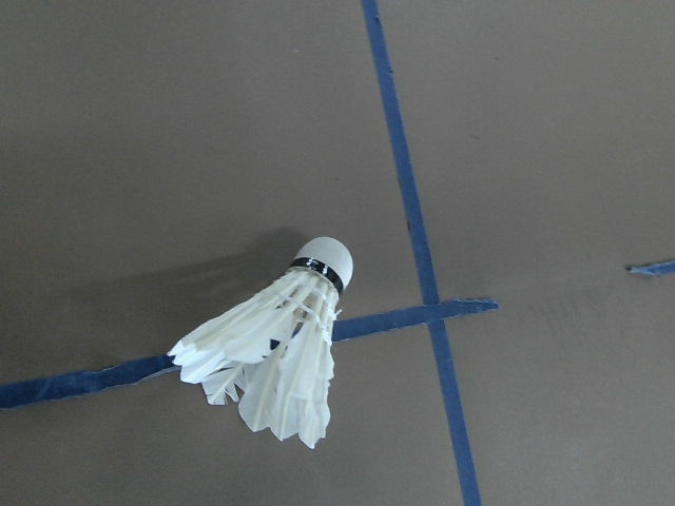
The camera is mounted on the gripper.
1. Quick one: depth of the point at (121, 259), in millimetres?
213
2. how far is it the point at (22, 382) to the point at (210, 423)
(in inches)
2.9
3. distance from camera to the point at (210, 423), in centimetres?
21.4
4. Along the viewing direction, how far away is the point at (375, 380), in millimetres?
247
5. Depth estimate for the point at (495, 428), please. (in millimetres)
267
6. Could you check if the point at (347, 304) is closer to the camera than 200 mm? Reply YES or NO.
NO
